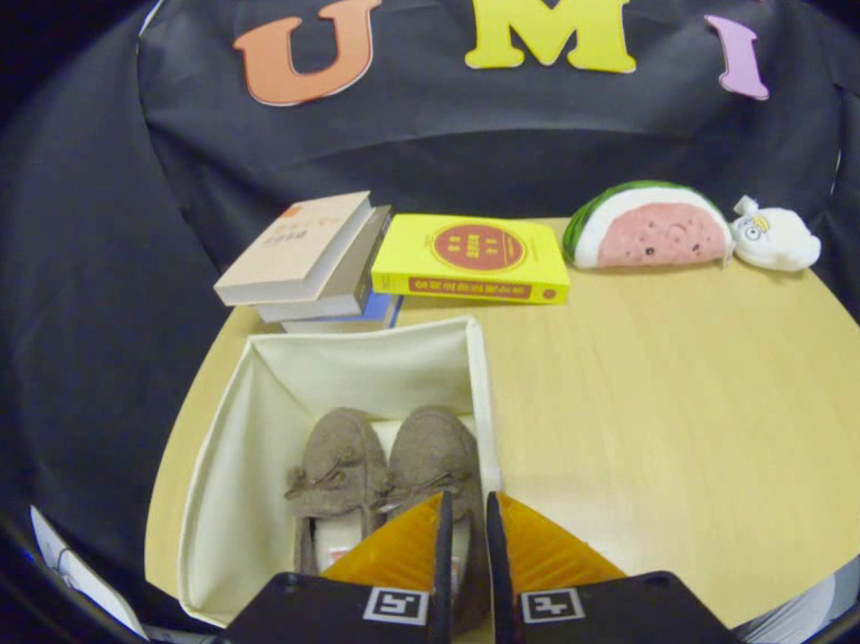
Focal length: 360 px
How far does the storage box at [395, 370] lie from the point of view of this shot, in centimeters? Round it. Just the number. 28
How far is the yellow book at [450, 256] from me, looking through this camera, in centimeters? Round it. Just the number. 49
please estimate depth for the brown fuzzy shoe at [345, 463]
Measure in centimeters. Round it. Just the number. 25
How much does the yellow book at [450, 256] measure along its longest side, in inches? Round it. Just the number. 11
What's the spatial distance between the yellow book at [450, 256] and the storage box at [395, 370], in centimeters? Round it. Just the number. 27
